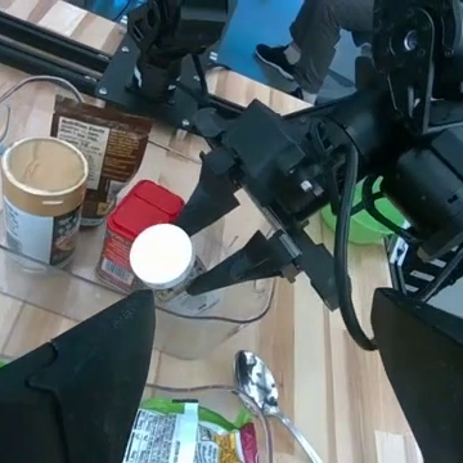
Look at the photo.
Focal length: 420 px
The forward offset of the white lid at (162, 257) from the gripper's fingertips along the gripper's pointing direction is 16.1 cm.
Lining my fingers up with the white lid at (162, 257) takes a sideways move of 5.8 cm left.
Aiming the end effector at the handle at (300, 437) requires, in the camera image, a move down.
